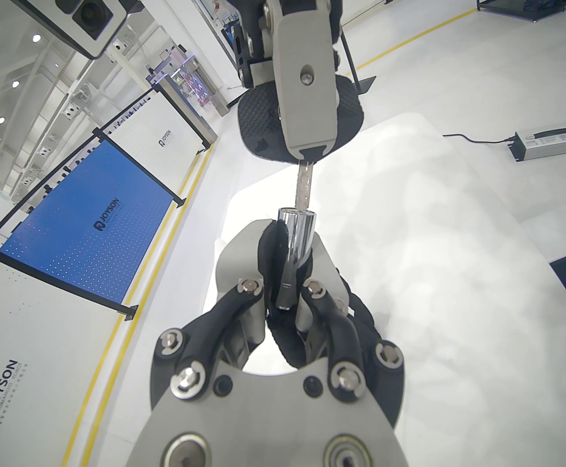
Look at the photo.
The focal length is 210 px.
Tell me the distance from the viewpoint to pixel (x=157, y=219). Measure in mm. Approximately 2507 mm.
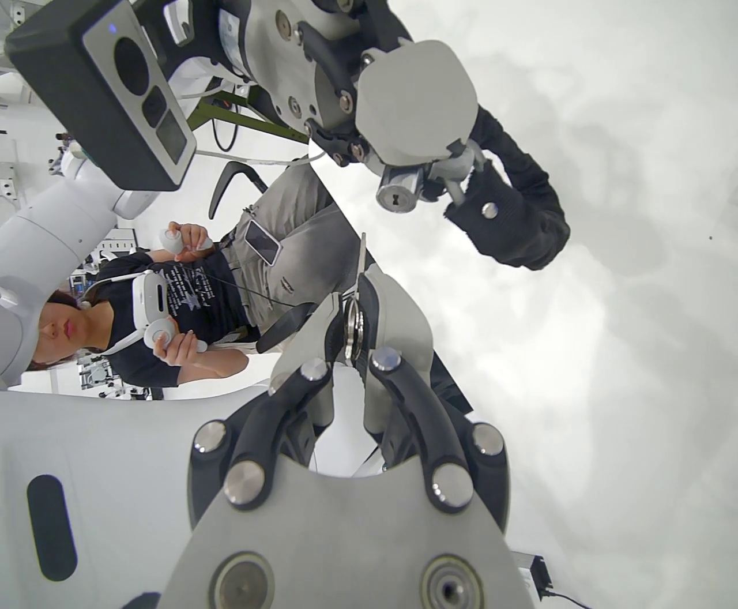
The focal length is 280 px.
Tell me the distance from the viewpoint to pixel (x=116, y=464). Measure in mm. Approximately 210 mm.
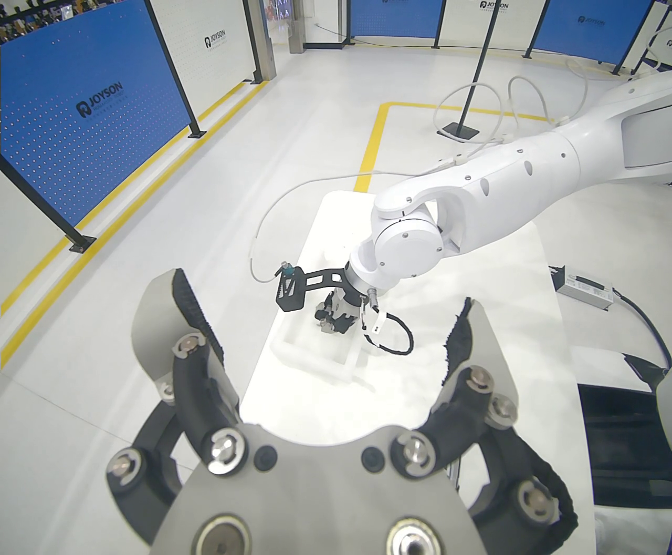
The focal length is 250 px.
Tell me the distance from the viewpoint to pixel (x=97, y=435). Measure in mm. Approximately 969 mm.
